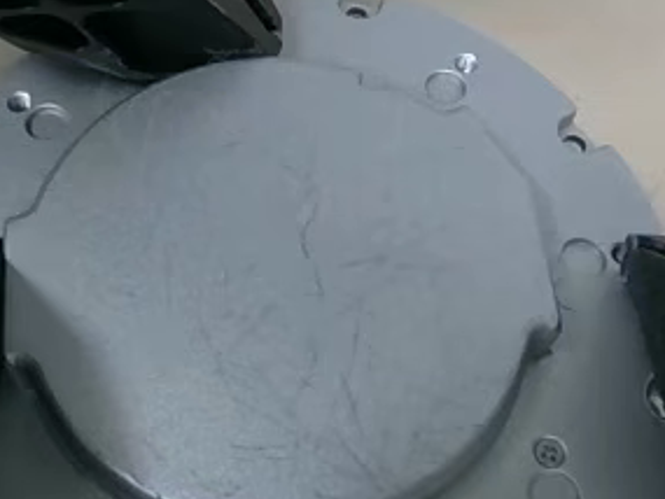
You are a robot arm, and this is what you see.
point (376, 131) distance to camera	102mm
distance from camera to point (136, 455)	85mm
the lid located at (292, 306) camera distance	93mm
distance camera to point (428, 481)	92mm
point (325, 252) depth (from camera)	96mm
